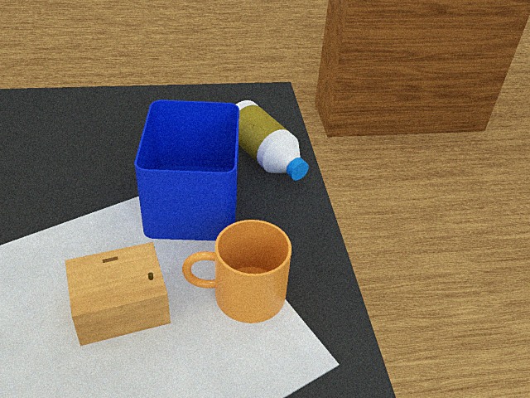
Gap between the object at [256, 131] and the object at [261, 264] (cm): 15.4
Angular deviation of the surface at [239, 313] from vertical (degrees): 0
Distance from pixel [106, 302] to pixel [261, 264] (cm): 19.2
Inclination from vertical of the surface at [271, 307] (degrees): 0
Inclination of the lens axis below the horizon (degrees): 42
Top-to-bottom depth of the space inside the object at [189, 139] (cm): 11.1
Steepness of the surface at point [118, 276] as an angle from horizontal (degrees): 0
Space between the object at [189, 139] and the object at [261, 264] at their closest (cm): 5.0
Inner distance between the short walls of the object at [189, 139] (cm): 14.7
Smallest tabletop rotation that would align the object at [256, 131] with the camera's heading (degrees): 38
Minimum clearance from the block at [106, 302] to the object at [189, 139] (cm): 5.4
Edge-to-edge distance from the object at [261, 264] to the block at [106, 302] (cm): 2.3
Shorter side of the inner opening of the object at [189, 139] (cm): 11.5
